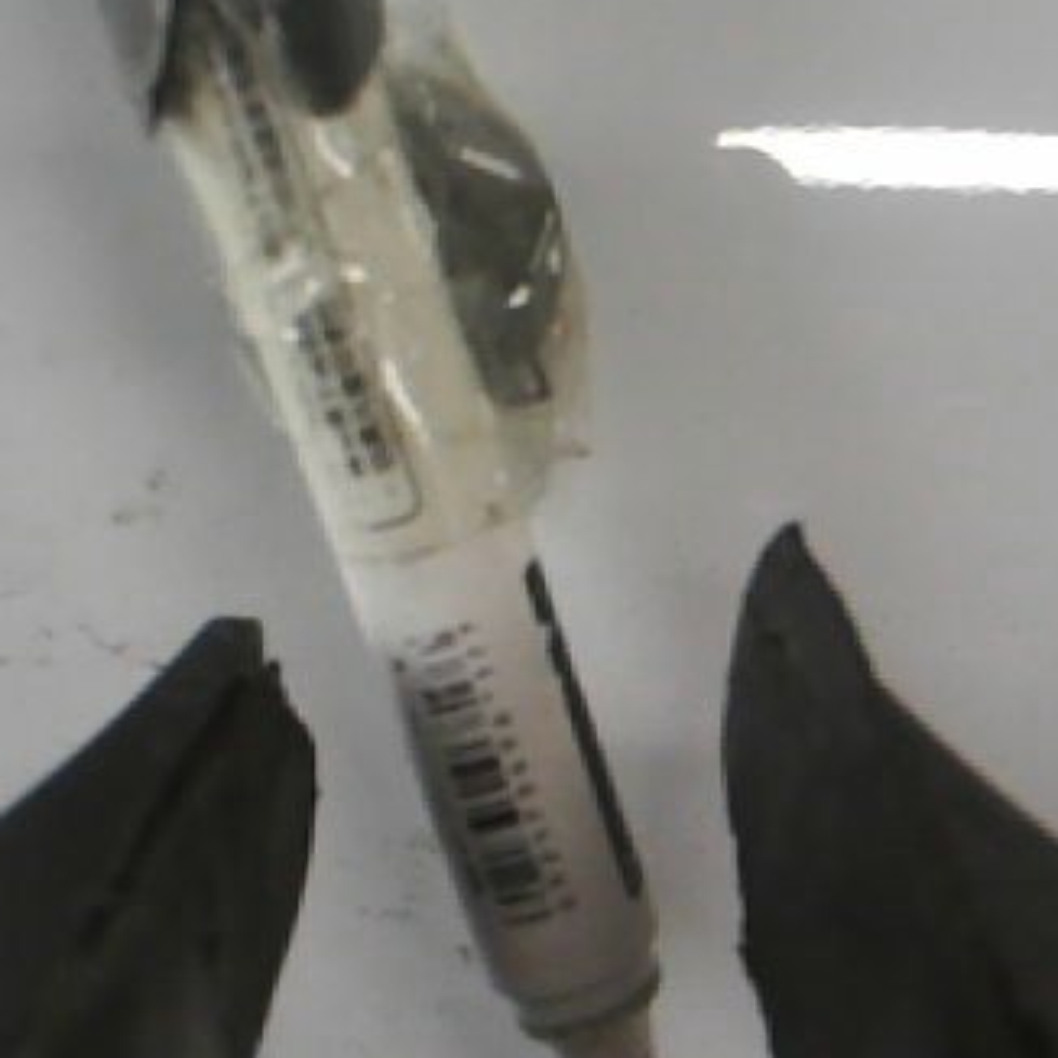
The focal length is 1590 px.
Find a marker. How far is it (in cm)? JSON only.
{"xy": [371, 196], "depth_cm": 11.4}
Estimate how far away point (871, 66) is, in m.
0.14
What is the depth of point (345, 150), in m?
0.11
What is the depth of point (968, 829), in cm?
8.4
